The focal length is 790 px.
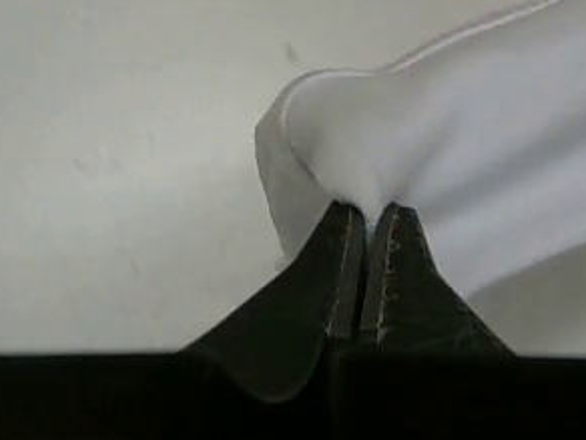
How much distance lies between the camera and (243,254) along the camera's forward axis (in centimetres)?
39.9

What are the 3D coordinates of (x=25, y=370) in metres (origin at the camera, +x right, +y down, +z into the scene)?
(-0.011, 0.006, 0.037)

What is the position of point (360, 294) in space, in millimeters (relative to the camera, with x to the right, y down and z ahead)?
(9, 9, 101)

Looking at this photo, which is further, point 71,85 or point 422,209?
point 71,85

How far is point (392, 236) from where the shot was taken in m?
0.12

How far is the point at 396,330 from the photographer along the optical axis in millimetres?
86

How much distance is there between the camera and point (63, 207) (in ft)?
1.28

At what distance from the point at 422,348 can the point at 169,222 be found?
323 millimetres

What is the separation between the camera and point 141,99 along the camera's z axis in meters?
0.41

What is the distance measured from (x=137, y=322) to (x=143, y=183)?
0.07m

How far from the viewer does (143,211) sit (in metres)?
0.40

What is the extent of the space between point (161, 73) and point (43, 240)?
99 mm

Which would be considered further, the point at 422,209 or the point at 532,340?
the point at 532,340

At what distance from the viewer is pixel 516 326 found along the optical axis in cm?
41.7

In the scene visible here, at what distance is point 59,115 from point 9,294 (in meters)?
0.09

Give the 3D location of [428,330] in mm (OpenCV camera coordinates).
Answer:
(15, 12, 86)

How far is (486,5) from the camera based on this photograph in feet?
1.46

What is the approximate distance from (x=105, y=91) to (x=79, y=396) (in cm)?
38.4

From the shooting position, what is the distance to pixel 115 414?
0.04 m
